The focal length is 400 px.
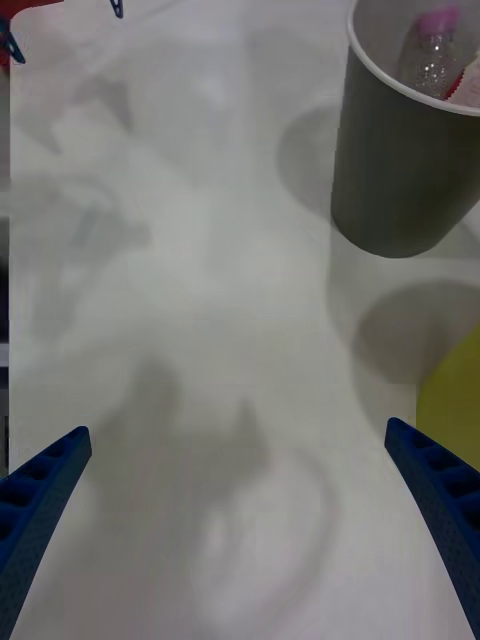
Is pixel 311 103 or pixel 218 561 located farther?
pixel 311 103

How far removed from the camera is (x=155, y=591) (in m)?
0.358

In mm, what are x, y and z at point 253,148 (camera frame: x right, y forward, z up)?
(25, 566, 252)

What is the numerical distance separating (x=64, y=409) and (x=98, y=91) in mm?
507

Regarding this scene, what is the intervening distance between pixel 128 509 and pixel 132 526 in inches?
0.63

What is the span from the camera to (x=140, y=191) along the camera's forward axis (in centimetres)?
54.3

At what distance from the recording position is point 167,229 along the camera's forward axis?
0.517m

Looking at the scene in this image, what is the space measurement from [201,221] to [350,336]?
241 millimetres

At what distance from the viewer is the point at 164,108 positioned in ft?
1.982

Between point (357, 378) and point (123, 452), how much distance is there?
261mm

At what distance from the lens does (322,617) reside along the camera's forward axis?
1.136 ft

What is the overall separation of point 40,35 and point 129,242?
47.9 cm

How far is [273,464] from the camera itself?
1.309ft

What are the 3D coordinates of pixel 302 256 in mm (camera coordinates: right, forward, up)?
(83, 492, 83)

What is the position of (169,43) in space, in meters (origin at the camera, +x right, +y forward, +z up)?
(-0.114, 0.665, 0.479)

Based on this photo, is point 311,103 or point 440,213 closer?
point 440,213

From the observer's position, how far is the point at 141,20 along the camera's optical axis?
2.269ft

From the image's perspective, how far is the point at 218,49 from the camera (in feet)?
2.145

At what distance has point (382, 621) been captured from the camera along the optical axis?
1.126ft

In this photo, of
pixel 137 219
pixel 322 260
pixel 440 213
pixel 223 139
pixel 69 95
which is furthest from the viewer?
pixel 69 95

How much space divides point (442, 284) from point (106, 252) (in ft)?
1.372

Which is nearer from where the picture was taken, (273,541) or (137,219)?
(273,541)

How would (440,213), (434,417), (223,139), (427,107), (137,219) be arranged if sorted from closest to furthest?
(427,107) < (434,417) < (440,213) < (137,219) < (223,139)
